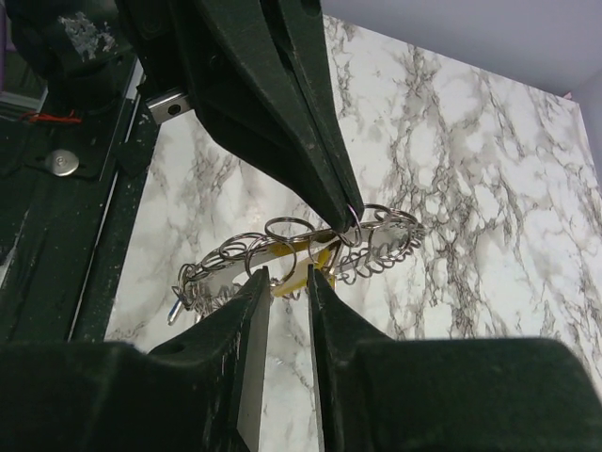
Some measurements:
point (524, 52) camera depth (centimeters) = 65.0
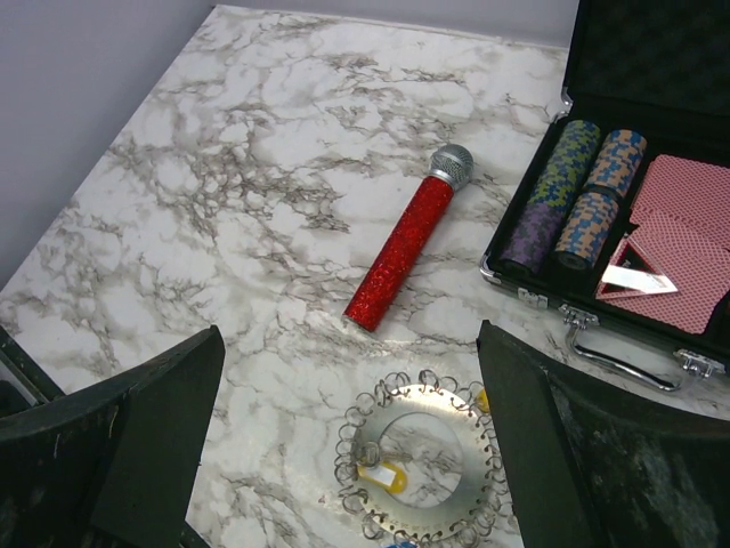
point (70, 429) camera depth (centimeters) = 7.3
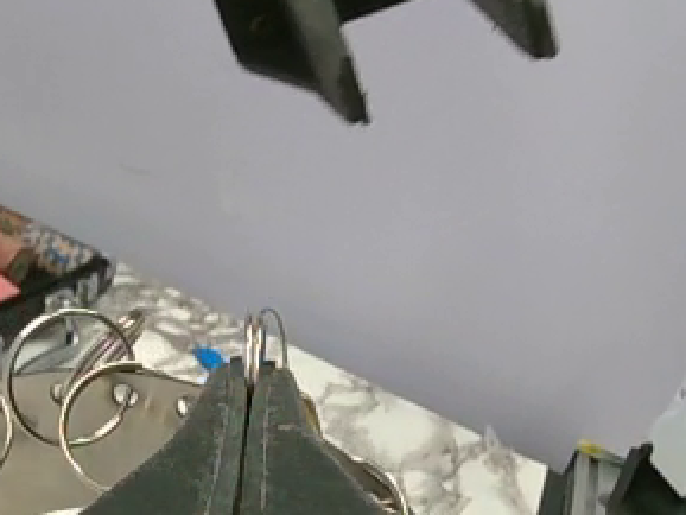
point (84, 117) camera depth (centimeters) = 89.3
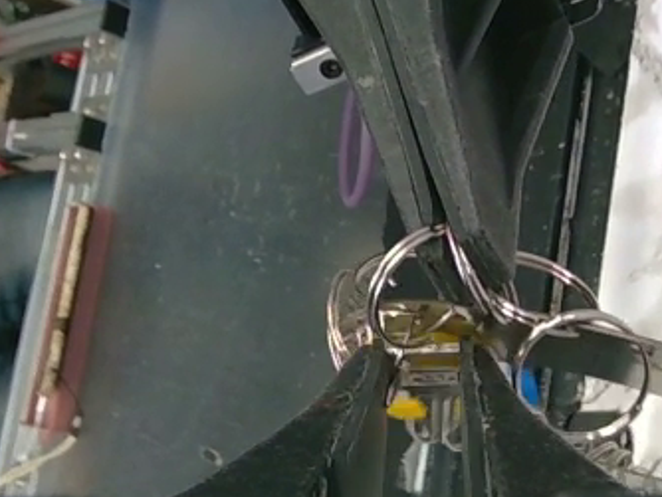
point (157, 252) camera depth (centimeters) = 68.8
